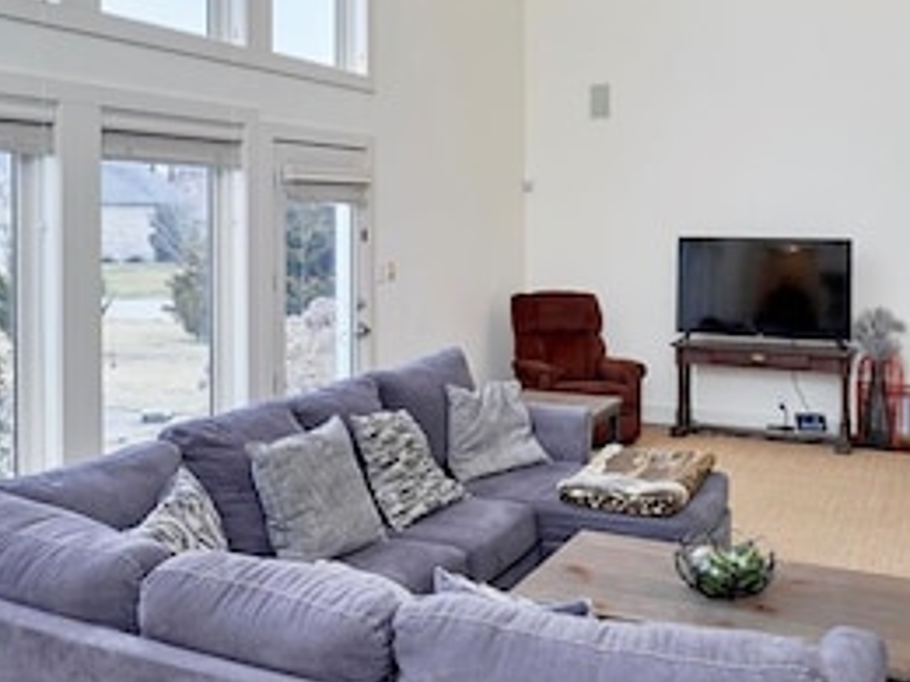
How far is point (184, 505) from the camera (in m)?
2.793
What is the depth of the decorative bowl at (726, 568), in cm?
293.9
